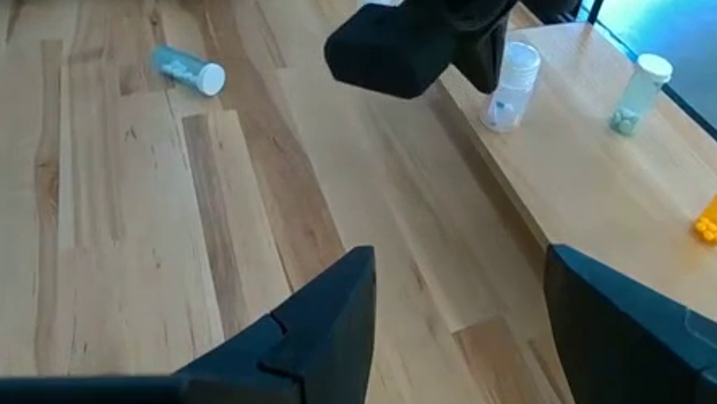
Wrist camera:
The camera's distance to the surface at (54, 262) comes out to 35.8 cm.
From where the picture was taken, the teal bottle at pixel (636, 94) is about 37.8 cm away.
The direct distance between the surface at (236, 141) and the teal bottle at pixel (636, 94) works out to 31.8 cm.
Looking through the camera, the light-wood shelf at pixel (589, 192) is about 36.1 cm away.
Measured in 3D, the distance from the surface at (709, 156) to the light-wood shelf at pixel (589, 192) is 12.4 cm.
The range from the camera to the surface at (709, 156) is 39.1 cm.
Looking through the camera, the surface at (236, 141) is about 43.8 cm away.
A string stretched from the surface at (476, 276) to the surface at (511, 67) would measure 15.3 cm.
